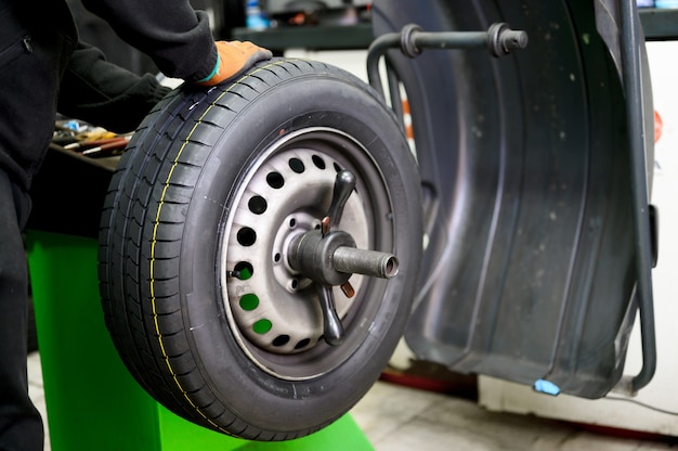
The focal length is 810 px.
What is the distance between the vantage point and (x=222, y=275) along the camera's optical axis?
4.21 feet

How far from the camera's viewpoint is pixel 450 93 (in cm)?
212

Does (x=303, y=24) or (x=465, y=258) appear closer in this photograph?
(x=465, y=258)

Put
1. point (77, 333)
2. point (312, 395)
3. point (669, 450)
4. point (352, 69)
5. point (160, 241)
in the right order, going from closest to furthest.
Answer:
point (160, 241) → point (312, 395) → point (77, 333) → point (669, 450) → point (352, 69)

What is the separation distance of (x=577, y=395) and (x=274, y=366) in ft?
2.46

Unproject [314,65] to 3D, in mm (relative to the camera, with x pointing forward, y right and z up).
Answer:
(1410, -42, 277)

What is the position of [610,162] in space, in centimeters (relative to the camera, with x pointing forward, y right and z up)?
(195, 65, 15)

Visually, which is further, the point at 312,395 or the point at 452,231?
the point at 452,231

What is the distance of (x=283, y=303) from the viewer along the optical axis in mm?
1412

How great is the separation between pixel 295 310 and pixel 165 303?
0.91ft

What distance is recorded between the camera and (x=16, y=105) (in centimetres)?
128

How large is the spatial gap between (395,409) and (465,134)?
0.88 meters

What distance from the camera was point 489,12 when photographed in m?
2.00

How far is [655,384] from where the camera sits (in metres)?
2.04

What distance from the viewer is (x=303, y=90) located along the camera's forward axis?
134 cm

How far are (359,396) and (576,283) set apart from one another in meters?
0.77

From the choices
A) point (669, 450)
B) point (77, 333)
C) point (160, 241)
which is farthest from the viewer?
point (669, 450)

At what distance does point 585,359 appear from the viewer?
1.92 metres

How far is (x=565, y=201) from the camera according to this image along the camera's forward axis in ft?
6.79

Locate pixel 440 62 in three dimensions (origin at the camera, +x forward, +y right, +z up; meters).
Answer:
(2.09, 0.26, 0.42)

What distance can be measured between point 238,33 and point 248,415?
1.79 m

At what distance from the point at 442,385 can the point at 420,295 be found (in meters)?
0.51

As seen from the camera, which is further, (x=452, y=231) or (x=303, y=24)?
(x=303, y=24)
